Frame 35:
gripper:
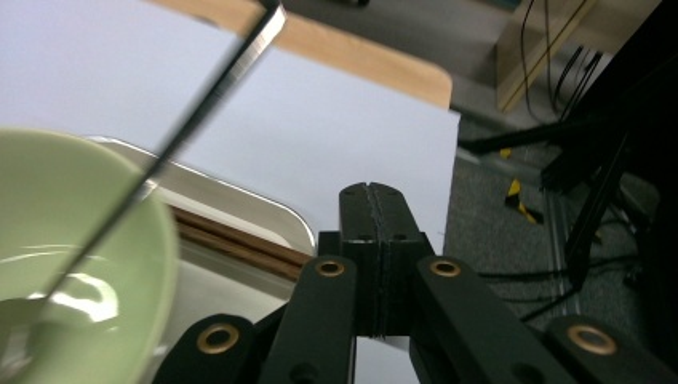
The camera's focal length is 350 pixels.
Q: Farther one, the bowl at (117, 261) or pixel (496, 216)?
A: pixel (496, 216)
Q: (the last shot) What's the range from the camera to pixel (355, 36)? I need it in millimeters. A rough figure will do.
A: 1488 mm
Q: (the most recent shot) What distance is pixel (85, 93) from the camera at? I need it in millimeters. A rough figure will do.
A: 222 mm
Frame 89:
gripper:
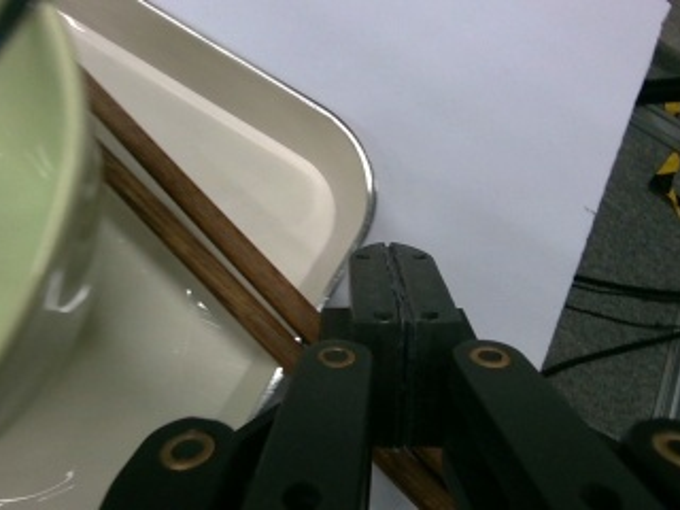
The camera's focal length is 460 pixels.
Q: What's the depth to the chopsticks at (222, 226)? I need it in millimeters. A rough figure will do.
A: 107 mm
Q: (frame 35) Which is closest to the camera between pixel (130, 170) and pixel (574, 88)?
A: pixel (130, 170)
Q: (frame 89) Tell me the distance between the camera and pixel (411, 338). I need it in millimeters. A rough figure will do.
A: 78 mm
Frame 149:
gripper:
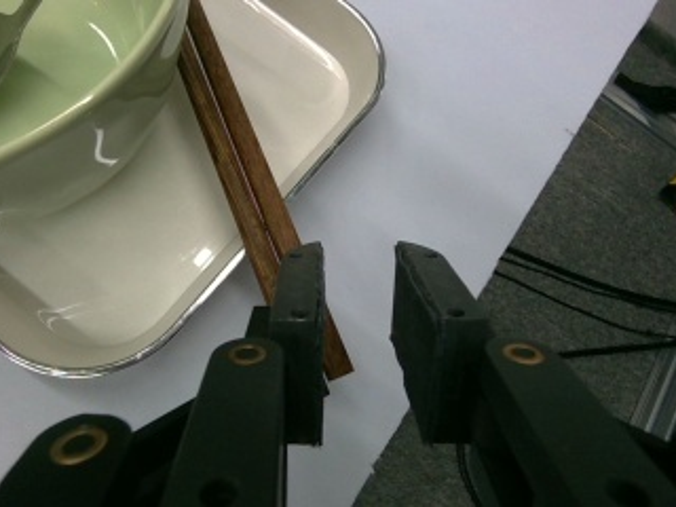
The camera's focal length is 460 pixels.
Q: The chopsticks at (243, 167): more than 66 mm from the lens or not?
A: yes
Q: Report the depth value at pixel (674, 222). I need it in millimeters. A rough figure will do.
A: 982 mm
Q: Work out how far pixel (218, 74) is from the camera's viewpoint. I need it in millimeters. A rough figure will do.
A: 134 mm
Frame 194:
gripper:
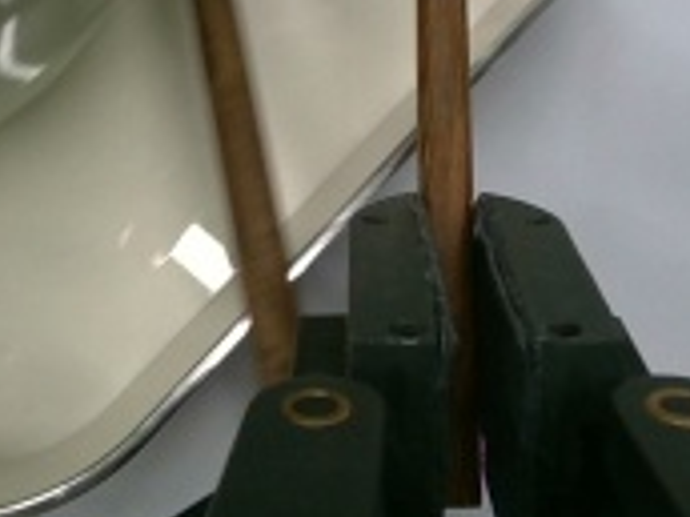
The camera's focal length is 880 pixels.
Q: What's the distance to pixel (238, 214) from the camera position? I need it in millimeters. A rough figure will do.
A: 131 mm
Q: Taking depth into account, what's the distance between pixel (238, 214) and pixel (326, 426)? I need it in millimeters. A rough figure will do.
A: 67 mm
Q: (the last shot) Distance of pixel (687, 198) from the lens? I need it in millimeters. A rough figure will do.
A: 144 mm
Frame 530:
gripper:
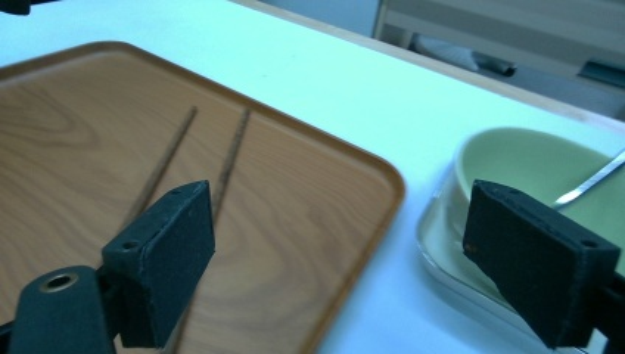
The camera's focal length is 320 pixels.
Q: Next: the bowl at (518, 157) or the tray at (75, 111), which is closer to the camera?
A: the bowl
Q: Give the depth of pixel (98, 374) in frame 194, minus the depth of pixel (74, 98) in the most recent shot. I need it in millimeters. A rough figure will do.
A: -169 mm
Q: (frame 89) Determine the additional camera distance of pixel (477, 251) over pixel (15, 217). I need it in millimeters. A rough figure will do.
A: 31 mm
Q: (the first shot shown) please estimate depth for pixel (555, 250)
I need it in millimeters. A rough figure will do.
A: 1019 mm
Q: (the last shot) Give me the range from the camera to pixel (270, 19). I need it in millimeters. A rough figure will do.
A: 500 mm
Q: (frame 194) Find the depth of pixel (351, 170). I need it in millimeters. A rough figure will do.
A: 138 mm
